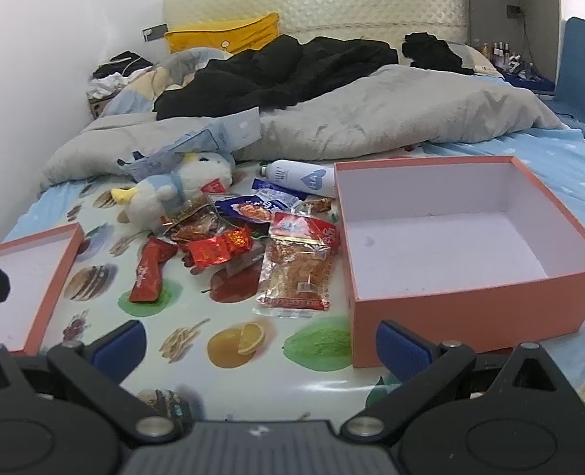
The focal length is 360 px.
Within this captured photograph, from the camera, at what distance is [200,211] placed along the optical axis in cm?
63.3

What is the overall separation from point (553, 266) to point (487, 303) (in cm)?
23.3

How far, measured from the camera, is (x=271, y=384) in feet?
1.312

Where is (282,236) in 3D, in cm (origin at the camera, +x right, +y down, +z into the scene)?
(-1.5, -0.2, 56.1)

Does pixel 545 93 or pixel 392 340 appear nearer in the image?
pixel 392 340

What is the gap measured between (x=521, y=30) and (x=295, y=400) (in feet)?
8.019

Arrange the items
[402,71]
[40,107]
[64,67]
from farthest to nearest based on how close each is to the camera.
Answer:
[64,67]
[40,107]
[402,71]

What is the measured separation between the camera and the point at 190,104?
3.195 feet

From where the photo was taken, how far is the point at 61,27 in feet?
4.724

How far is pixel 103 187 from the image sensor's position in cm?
87.4

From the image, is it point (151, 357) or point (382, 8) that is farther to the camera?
point (382, 8)

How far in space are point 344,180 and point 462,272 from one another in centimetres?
24.5

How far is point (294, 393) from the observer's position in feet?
1.277

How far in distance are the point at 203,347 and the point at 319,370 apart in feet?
0.516

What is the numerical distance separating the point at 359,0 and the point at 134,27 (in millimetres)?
1451

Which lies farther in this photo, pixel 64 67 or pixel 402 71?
pixel 64 67

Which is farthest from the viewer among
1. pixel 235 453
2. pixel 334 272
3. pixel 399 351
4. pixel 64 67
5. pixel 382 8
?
pixel 382 8

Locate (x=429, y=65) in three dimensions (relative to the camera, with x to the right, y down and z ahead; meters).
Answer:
(0.629, -0.765, 1.393)

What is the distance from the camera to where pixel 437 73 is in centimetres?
100.8

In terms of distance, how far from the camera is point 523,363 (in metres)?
0.073

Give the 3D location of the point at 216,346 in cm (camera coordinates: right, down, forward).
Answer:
(-9.9, 14.4, 45.2)

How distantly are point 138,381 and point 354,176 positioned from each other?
45.7 centimetres

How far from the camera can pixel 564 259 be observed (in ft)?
1.370
